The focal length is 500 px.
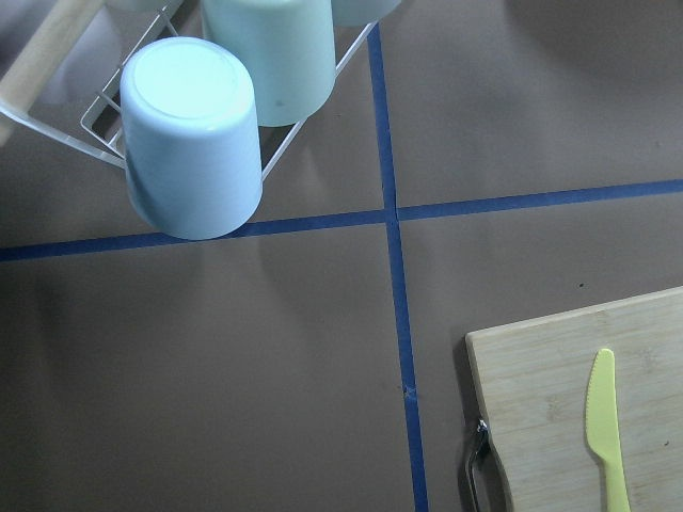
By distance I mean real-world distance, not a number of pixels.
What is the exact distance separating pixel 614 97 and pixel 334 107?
0.210 metres

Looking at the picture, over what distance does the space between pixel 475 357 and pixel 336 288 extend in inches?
4.39

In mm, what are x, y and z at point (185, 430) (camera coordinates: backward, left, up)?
(-363, 115, -125)

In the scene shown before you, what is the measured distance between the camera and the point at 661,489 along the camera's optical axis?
0.358 m

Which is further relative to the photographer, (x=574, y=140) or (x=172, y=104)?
(x=574, y=140)

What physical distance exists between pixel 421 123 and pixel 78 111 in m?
0.254

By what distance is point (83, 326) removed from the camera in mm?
363

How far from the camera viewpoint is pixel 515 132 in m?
0.370

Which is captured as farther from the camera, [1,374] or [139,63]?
[1,374]

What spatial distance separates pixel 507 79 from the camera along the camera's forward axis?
371mm

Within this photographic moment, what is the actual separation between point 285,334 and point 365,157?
14.4cm

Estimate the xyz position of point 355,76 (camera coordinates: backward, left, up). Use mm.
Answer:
(-370, -10, 136)

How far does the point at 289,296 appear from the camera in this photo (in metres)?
0.366

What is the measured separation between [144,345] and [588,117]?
37.0 cm

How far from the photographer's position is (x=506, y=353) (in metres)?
0.356

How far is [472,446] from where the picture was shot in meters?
0.365

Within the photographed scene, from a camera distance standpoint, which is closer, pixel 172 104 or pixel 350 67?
pixel 172 104

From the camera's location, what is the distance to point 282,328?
365mm

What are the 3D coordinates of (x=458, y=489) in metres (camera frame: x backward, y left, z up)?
(-0.365, -0.086, -0.169)

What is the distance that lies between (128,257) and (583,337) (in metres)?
0.335

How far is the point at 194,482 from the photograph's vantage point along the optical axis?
36.2 centimetres
